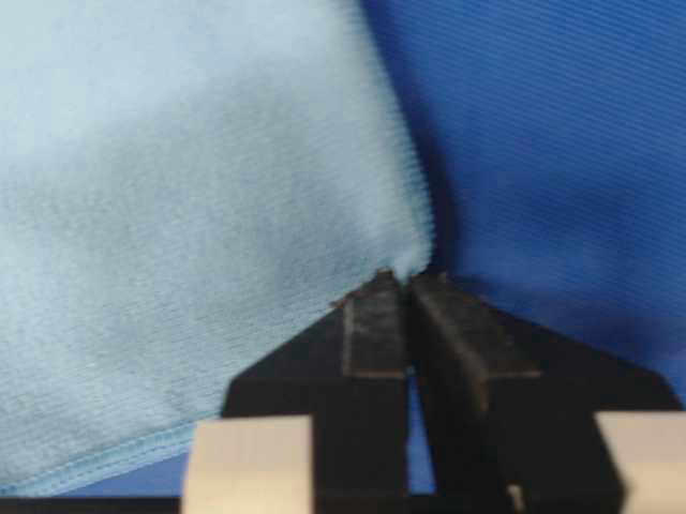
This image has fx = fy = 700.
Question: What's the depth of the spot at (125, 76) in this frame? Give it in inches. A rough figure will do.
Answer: 6 inches

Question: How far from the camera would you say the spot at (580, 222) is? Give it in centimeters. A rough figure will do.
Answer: 15 centimeters

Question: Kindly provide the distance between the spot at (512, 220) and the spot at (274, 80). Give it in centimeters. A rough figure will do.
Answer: 6 centimeters

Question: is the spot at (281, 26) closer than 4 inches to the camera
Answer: no

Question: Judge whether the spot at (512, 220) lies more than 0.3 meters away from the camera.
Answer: no

